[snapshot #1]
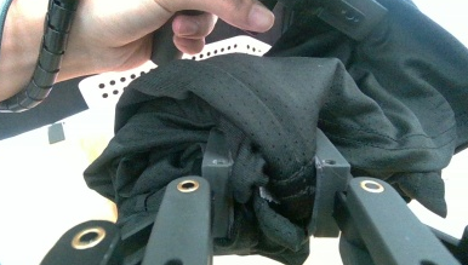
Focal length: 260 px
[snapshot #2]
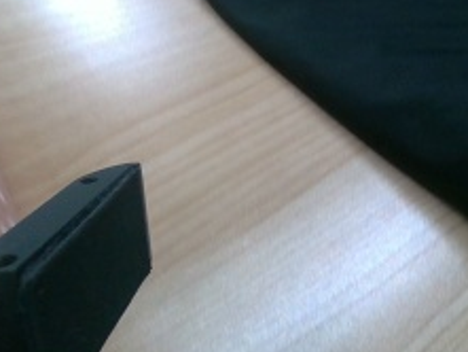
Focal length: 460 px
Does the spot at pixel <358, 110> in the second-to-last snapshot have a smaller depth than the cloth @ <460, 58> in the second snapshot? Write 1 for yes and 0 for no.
1
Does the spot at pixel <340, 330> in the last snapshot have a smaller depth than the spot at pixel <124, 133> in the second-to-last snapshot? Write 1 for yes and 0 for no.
0
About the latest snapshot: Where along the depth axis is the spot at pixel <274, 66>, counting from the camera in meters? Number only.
0.227
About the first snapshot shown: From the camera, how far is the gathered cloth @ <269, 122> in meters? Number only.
0.080
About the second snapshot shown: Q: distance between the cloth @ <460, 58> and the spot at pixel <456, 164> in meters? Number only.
0.055
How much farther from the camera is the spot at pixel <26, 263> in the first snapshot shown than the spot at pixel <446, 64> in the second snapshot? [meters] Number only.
0.075
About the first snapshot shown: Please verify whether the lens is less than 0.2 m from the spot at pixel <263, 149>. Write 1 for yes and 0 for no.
1
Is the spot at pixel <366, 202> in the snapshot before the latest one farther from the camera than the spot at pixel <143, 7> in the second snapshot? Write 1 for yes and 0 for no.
0
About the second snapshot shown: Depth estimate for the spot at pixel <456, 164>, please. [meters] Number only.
0.154
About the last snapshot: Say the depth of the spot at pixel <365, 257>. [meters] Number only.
0.158
